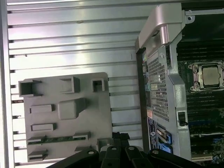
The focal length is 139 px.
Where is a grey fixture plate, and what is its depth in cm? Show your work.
Pixel: (95, 116)
Edges: (25, 120), (110, 110)
Size in the image = √((110 - 25)² + (120 - 110)²) = 86 px
Physical size ≈ 21.8 cm
Distance = focal length · physical size / size in the image = 139 · 21.8 / 86 = 35.2 cm
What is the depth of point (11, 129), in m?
0.354
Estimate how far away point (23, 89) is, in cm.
32.2
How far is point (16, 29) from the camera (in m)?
0.364
